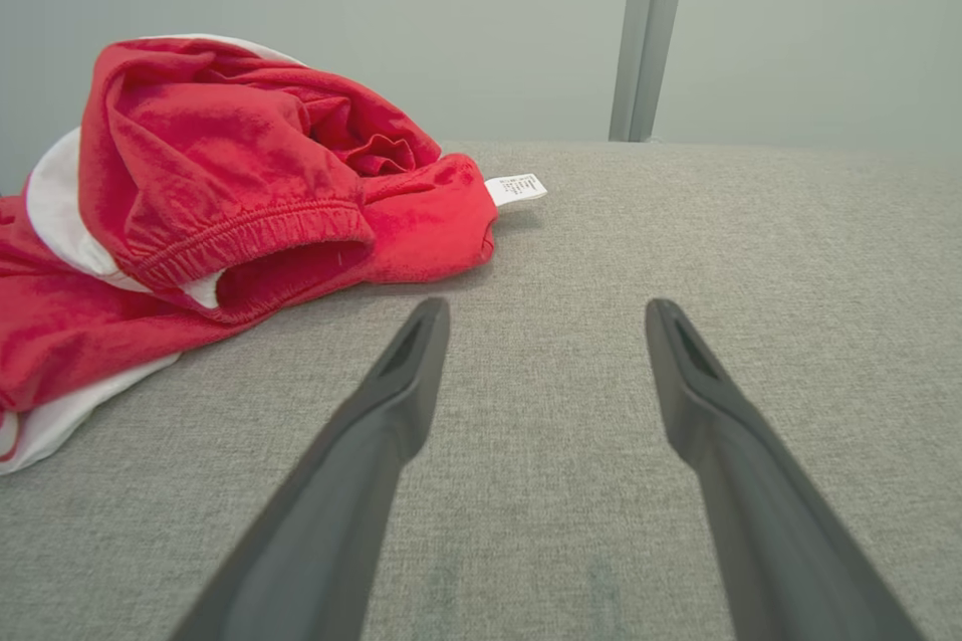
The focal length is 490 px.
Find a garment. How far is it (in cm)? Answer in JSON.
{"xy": [184, 233], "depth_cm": 18.0}
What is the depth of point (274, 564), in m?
0.056
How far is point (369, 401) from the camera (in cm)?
7.7
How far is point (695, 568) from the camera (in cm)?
15.4
